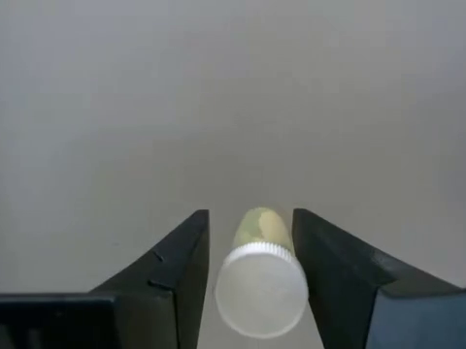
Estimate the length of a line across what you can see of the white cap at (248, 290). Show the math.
Real span ≈ 2.5 cm
Opposite edges: (215, 290), (307, 290)
Apparent span = 307 − 215 = 92 px
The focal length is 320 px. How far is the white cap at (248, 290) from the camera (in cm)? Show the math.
Depth = focal length × real span ÷ apparent span = 320 × 2.5 ÷ 92 = 8.7 cm
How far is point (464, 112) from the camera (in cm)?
14.5
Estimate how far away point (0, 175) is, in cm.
15.5
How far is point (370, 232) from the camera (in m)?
0.153
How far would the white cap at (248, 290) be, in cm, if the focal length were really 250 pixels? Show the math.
Depth = focal length × real span ÷ apparent span = 250 × 2.5 ÷ 92 = 6.8 cm
